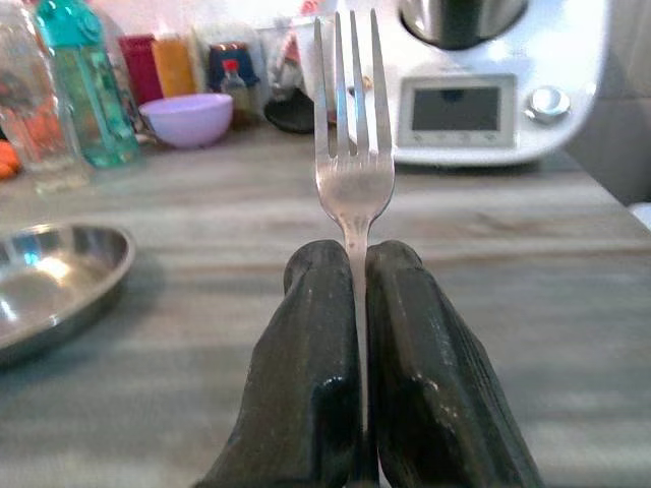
If you ran np.flipud on the photo, which side would the smaller lilac bowl at x=206, y=116 appear on, right or left?

left

Suppose another picture is butted against this photo's right edge. Is the smaller lilac bowl at x=206, y=116 nearer that shared border than the opposite edge?

no

